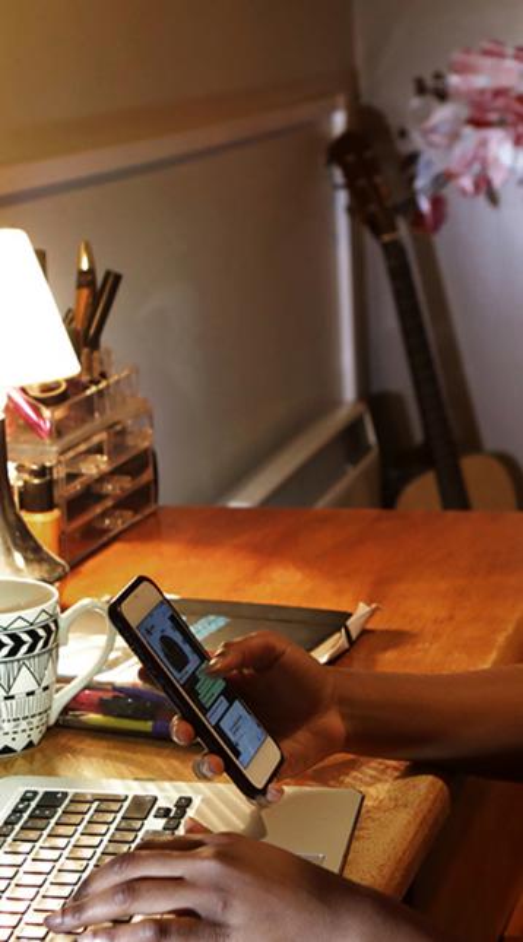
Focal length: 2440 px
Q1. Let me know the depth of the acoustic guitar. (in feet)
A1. 11.3 ft

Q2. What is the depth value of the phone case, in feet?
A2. 5.3 ft

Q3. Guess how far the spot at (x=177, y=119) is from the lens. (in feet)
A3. 9.0 ft

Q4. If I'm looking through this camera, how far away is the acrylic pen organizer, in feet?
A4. 7.2 ft

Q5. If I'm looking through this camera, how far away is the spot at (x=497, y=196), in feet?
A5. 11.7 ft

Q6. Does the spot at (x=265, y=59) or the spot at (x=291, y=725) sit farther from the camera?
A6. the spot at (x=265, y=59)

